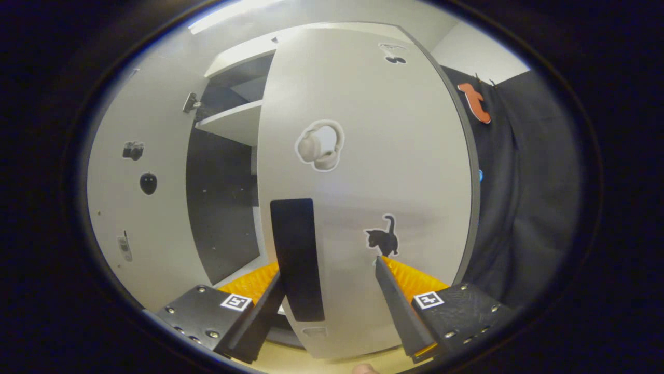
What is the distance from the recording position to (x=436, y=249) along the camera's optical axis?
5.66 inches

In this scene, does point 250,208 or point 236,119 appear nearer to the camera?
point 236,119

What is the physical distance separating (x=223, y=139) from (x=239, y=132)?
0.194 feet

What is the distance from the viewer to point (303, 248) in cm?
11.5

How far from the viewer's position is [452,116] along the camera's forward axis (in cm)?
14.1

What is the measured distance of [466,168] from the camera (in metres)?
0.14

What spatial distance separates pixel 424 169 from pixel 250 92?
484mm

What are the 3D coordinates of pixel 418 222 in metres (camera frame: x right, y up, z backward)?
(0.083, -0.034, -0.142)

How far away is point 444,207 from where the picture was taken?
0.469 ft

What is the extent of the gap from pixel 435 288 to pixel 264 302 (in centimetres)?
10.8

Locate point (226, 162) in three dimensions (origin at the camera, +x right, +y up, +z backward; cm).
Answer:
(-26.9, 8.0, -35.8)

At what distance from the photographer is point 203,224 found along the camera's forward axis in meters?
0.27

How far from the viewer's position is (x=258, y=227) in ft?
1.53

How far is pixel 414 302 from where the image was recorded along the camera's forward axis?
64 millimetres

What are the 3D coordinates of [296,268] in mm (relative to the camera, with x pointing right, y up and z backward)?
(-27, -69, -115)

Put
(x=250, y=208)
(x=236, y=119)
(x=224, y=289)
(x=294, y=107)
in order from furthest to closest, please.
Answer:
(x=250, y=208) > (x=236, y=119) > (x=294, y=107) > (x=224, y=289)

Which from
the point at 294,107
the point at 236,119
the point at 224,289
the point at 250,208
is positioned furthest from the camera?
the point at 250,208

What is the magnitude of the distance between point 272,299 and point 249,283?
2.1 centimetres

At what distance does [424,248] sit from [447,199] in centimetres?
6.2

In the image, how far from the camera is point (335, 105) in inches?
5.39

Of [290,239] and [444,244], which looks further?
[444,244]

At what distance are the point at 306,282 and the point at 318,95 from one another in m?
0.19

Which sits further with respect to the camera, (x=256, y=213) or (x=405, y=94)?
(x=256, y=213)
